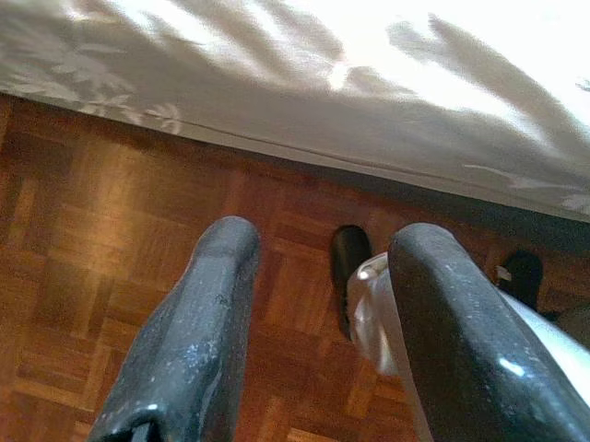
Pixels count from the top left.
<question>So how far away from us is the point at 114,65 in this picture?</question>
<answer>0.276 meters.</answer>
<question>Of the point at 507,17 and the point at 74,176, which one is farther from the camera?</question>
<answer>The point at 74,176.</answer>
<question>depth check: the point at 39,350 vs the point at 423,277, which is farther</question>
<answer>The point at 39,350.</answer>
